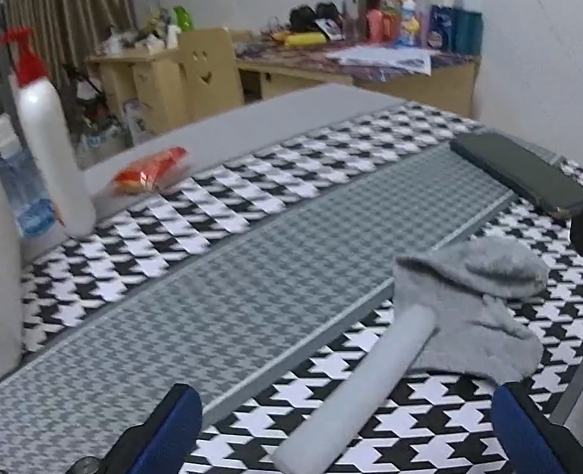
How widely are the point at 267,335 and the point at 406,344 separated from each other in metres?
0.08

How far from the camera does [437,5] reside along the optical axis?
37.48 inches

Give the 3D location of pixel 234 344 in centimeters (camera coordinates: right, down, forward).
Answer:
(-3.2, 5.9, 20.3)

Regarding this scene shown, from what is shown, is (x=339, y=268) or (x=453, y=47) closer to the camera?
(x=339, y=268)

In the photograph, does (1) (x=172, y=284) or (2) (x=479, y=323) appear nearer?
(2) (x=479, y=323)

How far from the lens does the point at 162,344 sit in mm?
208

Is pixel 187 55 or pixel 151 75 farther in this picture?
pixel 151 75

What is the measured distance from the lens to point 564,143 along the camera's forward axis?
87.1cm

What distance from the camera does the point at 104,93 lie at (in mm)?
2544

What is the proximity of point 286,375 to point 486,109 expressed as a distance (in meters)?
1.15

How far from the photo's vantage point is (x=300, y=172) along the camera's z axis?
0.36 metres

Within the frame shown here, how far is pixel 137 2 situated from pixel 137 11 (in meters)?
0.09

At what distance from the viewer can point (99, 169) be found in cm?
43.5

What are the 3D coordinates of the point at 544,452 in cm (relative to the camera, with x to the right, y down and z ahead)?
(5.5, 4.7, 6.0)

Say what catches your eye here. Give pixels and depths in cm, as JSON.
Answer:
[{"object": "dark phone", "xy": [522, 182], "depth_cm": 29.7}, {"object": "orange packet", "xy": [150, 169], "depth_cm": 35.5}, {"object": "pale foam stick", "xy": [362, 399], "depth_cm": 15.6}, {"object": "crumpled grey sock", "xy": [471, 307], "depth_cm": 19.6}, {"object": "white pump bottle", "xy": [47, 145], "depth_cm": 26.1}]

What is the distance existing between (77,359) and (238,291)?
0.12m

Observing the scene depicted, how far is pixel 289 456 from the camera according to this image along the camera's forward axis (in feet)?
0.46

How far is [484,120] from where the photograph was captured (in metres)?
1.06
